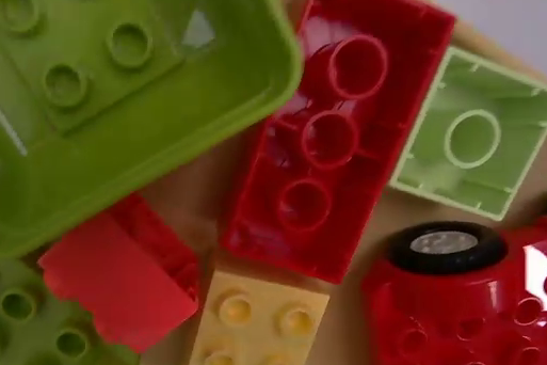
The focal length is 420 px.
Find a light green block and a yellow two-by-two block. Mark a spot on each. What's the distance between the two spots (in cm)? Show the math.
Light green block: pixel (471, 136), depth ≈ 9.9 cm
Yellow two-by-two block: pixel (254, 340), depth ≈ 11.8 cm
Difference across the image ≈ 7.4 cm
Depth difference = 11.8 - 9.9 = 1.9 cm
Straight-line distance = sqrt(difference across the image^2 + depth difference^2) = sqrt(7.4^2 + 1.9^2) = 7.6 cm
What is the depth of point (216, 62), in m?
0.083
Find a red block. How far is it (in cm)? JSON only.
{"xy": [322, 147], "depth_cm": 9.8}
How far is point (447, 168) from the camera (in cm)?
10.1
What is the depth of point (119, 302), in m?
0.097
